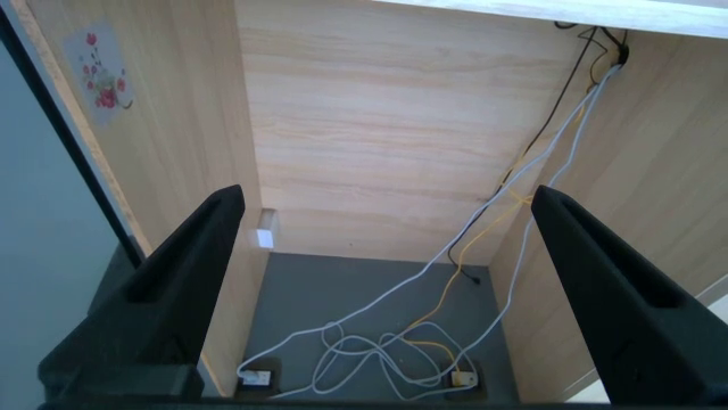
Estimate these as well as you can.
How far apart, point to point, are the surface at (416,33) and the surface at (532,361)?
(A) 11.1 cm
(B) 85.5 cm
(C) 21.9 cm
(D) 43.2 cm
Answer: (B) 85.5 cm
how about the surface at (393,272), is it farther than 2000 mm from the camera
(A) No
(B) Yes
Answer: (A) No
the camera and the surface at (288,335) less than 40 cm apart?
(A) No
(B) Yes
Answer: (A) No
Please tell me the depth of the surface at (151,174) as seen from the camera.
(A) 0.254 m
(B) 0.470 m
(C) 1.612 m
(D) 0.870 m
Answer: (B) 0.470 m
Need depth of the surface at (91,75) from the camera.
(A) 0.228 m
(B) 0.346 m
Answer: (B) 0.346 m
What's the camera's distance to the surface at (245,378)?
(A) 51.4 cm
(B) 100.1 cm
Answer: (B) 100.1 cm
